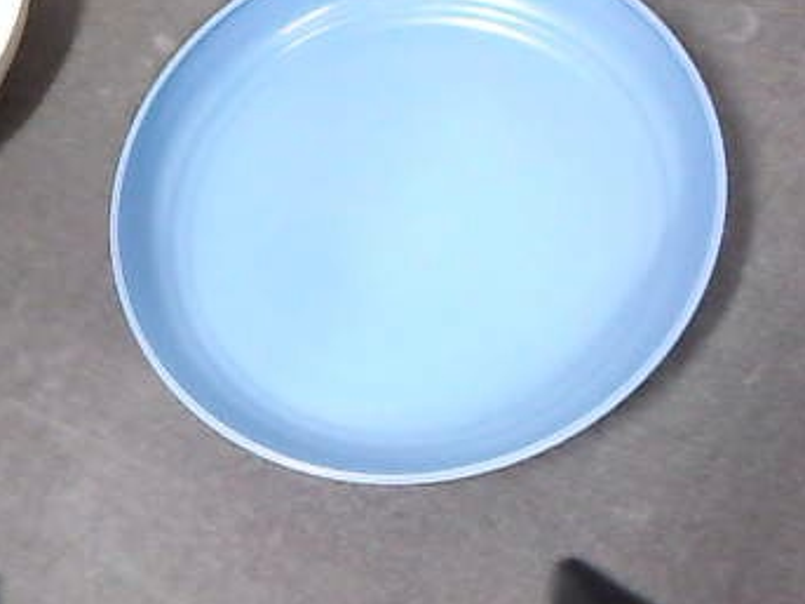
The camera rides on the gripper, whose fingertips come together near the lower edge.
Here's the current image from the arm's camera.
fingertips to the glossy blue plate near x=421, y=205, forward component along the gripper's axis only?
25.8 centimeters
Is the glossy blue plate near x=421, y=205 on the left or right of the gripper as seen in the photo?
right
